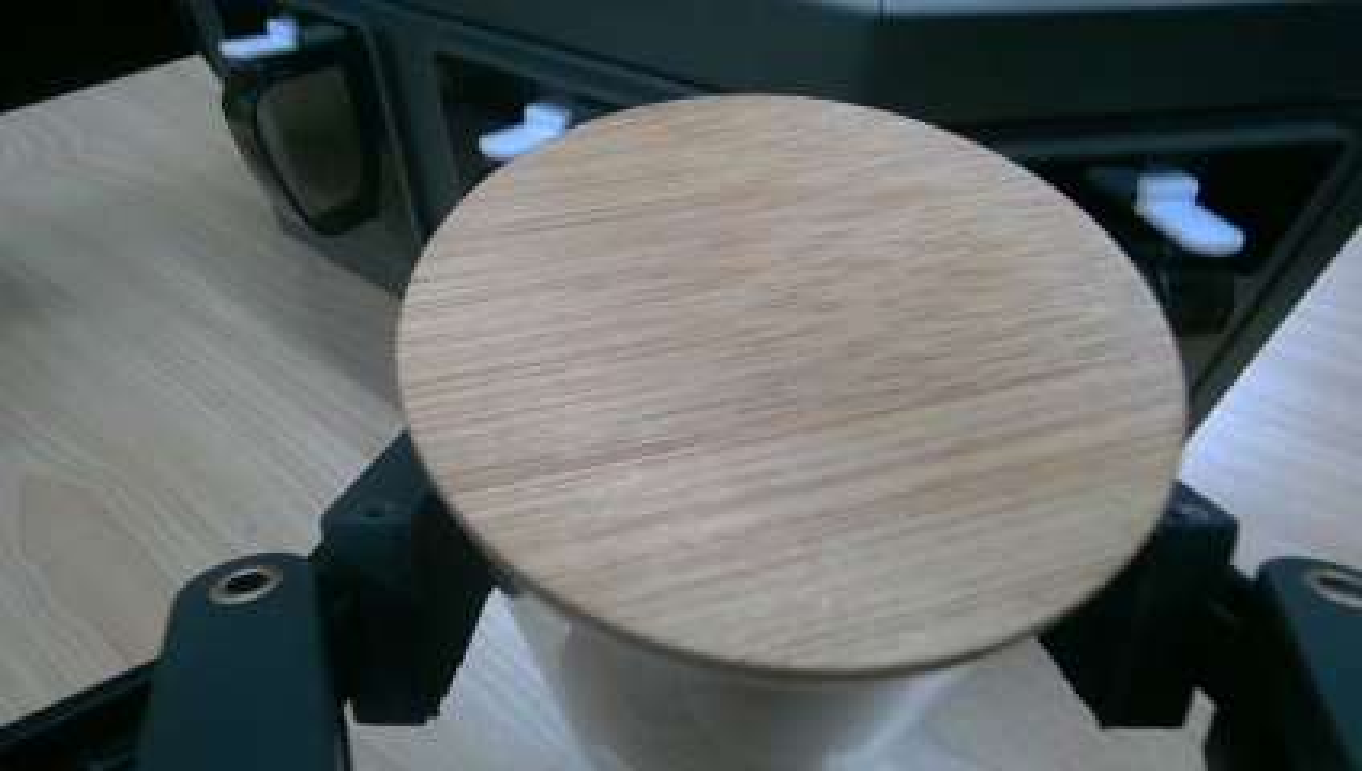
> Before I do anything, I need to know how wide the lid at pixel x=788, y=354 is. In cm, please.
Just about 7.0 cm.
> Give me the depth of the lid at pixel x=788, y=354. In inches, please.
Close to 2.5 in.
